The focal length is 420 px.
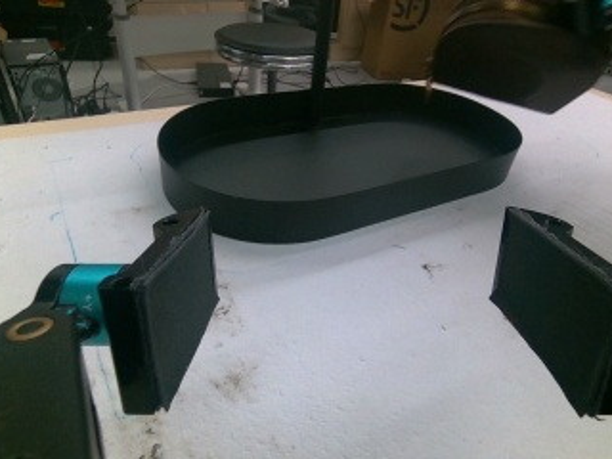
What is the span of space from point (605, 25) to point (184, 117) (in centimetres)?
27.9

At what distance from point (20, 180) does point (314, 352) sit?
0.738 feet

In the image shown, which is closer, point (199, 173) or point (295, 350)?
point (295, 350)

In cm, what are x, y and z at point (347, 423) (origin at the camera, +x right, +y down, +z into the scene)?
(1.6, 7.6, 16.1)

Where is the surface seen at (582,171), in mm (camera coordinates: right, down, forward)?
(247, -52, 361)

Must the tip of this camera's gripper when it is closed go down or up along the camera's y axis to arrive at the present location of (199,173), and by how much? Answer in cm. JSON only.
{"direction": "up", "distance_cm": 4.7}

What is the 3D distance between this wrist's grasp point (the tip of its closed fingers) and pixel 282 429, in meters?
0.084

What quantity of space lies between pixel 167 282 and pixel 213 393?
0.105 meters

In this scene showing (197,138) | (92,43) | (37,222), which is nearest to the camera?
(37,222)

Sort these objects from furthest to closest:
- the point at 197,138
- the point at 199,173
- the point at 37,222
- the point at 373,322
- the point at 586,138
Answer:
the point at 586,138 → the point at 197,138 → the point at 199,173 → the point at 37,222 → the point at 373,322

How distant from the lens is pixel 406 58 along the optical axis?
2.527 m

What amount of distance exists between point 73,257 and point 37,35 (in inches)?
101.21

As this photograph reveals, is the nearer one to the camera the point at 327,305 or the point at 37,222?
the point at 327,305

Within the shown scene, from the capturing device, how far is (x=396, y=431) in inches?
6.29

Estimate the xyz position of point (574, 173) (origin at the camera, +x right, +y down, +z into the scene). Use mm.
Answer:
(236, -50, 355)

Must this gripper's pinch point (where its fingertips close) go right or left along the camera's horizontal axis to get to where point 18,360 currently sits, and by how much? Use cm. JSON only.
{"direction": "left", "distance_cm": 5.2}

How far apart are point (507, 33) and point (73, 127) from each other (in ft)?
1.075

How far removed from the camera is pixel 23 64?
4.251 ft

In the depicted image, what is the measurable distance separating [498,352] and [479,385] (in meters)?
0.023

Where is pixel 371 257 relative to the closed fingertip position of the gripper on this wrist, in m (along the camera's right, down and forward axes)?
(0.025, 0.009, 0.127)

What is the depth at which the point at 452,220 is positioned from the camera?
0.278 m

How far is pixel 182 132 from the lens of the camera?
1.005ft

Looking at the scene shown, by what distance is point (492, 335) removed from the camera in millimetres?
201

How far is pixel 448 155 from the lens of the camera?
1.170 feet

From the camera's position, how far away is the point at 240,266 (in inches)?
8.89

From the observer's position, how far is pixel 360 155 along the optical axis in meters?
0.340

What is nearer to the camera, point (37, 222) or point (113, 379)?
point (113, 379)
